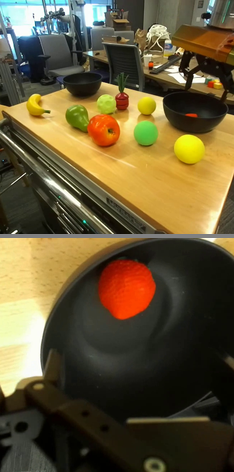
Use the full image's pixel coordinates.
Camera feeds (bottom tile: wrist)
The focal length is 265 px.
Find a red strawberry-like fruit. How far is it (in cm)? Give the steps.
Position in the image: (126, 290)
Edges: (112, 261), (138, 313)
Apparent size = √((138 − 112)² + (313 − 261)²) = 58 px
Real size ≈ 4.4 cm
Distance from the camera = focal length × real size ÷ apparent size = 265 × 4.4 ÷ 58 = 20.1 cm
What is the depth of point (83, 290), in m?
0.226
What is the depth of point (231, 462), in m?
0.068
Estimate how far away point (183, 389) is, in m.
0.257
